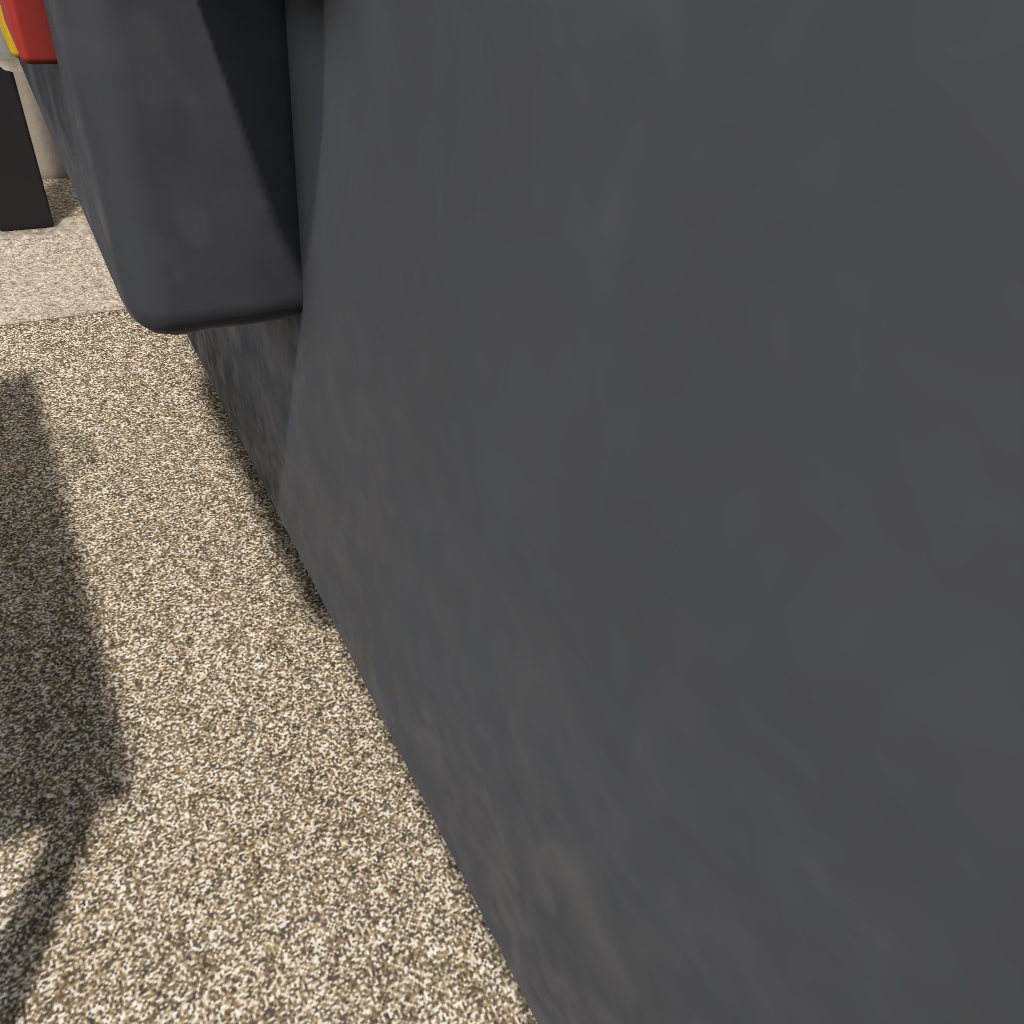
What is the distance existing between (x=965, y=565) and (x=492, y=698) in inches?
12.57

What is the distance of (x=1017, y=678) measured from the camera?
0.580ft

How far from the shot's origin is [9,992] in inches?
37.69

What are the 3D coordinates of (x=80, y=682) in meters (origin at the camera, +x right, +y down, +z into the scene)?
(-0.701, 0.277, 1.285)

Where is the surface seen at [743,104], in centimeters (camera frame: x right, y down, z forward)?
(5.9, -10.3, 20.1)

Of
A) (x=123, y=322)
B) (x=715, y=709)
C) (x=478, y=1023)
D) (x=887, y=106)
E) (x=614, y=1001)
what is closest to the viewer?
(x=887, y=106)

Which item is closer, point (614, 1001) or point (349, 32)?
point (349, 32)

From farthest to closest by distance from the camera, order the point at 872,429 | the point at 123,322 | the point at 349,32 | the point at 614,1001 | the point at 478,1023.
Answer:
the point at 123,322, the point at 478,1023, the point at 614,1001, the point at 349,32, the point at 872,429

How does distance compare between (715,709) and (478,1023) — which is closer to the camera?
(715,709)

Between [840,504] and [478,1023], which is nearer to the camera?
[840,504]

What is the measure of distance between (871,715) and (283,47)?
0.49m

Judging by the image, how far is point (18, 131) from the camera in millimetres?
2269

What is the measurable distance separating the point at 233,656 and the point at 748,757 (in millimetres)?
1235

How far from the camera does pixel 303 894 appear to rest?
1.08 meters

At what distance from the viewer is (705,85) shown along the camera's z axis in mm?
210

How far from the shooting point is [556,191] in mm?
279

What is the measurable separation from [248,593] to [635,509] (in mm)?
1301

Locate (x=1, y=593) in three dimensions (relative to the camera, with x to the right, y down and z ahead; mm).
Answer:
(-904, 144, 1400)

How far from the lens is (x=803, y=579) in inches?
8.86

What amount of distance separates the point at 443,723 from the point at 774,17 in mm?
470

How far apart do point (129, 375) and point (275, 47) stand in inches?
65.42

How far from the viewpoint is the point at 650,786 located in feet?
1.08

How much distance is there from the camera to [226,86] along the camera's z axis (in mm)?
475
